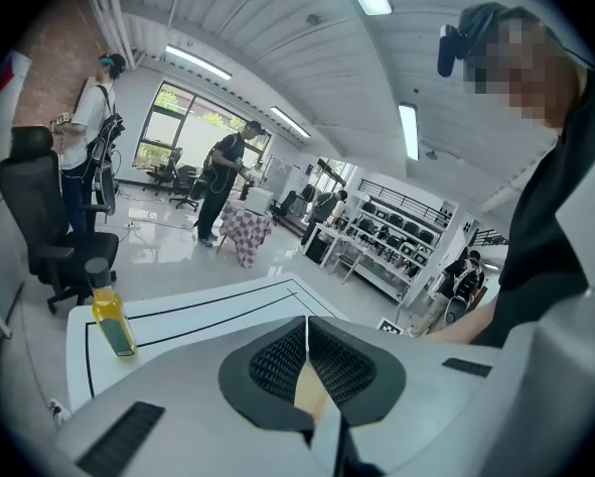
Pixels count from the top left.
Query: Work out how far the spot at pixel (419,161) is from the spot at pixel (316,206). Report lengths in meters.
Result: 2.619 m.
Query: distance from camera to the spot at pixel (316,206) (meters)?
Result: 3.337 m.
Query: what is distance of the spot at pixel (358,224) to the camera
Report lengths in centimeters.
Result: 368.1 cm.
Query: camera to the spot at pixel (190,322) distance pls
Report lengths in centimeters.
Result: 30.9 cm.
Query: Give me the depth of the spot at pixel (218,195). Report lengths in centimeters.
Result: 190.9 cm.
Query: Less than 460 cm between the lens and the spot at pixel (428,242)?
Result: Yes.
